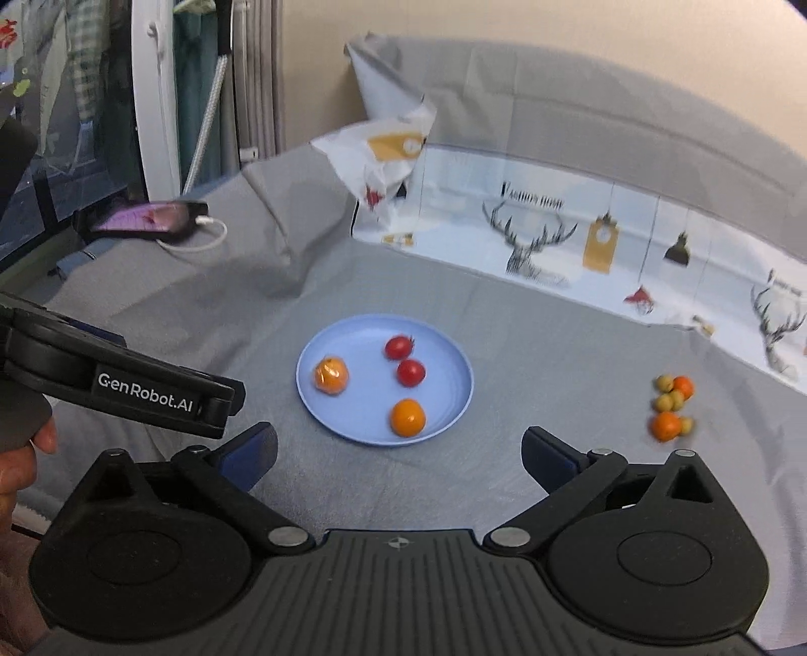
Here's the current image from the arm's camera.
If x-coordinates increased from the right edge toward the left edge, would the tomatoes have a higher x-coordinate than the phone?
no
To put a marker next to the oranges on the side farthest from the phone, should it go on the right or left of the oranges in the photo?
right
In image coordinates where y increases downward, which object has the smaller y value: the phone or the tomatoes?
the phone
